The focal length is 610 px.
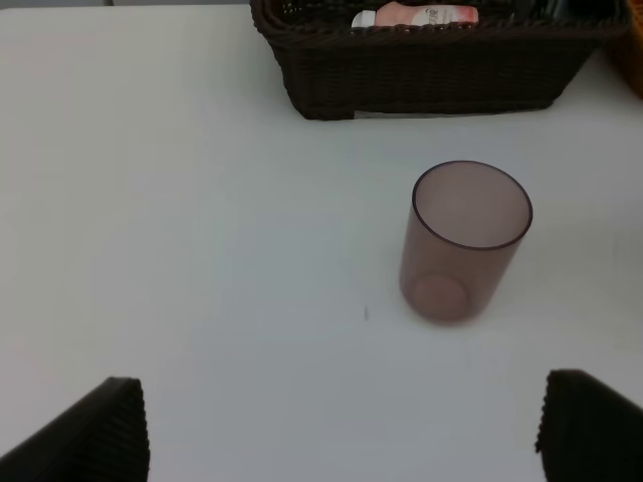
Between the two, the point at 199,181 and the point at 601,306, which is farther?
the point at 199,181

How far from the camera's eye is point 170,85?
54.9 centimetres

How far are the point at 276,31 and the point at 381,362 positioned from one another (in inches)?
9.91

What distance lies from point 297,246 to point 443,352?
12.9 centimetres

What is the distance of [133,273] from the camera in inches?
16.72

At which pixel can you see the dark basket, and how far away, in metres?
[433,75], 0.494 metres

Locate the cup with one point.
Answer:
(465, 242)

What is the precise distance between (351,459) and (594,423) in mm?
270

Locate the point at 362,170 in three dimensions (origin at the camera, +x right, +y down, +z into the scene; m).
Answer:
(0.029, -0.061, 0.497)

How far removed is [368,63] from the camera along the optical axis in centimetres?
47.6

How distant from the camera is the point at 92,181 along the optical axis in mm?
475

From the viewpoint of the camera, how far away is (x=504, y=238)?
1.191 feet

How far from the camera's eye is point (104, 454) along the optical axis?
0.10 m

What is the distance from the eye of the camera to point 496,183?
0.37 metres

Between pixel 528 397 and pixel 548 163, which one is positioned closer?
pixel 528 397

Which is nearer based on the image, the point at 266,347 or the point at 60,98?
the point at 266,347

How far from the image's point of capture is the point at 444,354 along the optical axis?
397mm

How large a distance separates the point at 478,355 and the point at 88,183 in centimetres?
31.6

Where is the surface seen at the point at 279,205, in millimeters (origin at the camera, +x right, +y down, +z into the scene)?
(-36, -31, 469)
